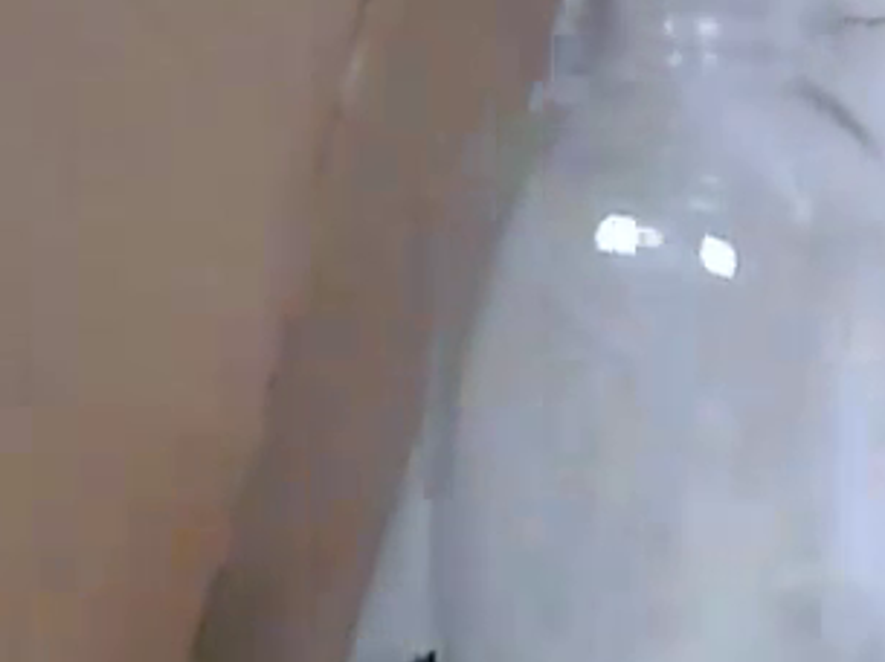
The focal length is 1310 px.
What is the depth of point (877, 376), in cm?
13.6
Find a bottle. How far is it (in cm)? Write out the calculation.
Location: (636, 477)
Edges: (439, 522), (822, 522)
Apparent size = 822 - 439 = 383 px
Actual size ≈ 4.5 cm
Distance = focal length * actual size / apparent size = 1310 * 4.5 / 383 = 15.4 cm
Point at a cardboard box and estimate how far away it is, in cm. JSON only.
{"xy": [120, 326], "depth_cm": 16.4}
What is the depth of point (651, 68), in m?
0.135
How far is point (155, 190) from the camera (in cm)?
15.8
